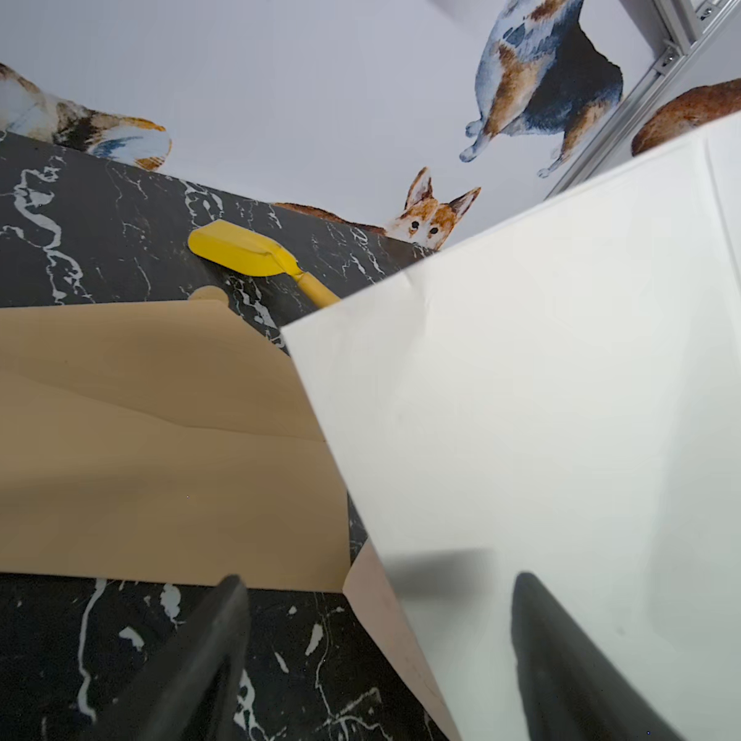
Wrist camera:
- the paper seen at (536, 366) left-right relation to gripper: right
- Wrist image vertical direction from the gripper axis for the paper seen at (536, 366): up
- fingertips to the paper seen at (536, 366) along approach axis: 0.024 m
